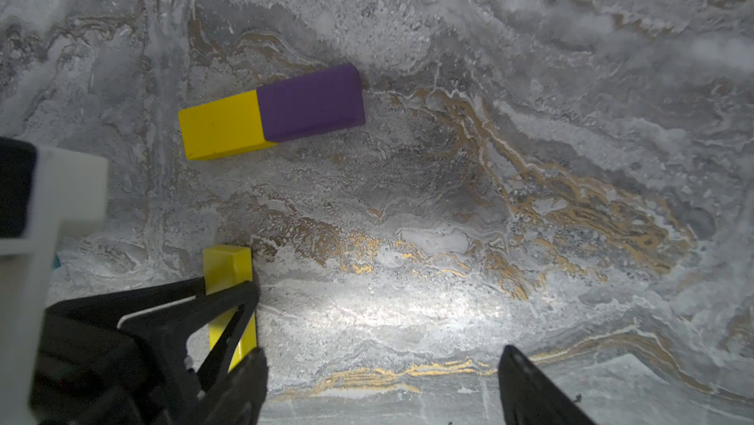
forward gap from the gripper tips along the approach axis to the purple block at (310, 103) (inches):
4.1
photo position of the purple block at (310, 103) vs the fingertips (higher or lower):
higher
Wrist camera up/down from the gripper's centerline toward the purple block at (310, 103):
up
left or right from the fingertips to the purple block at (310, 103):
left
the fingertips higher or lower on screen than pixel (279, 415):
higher
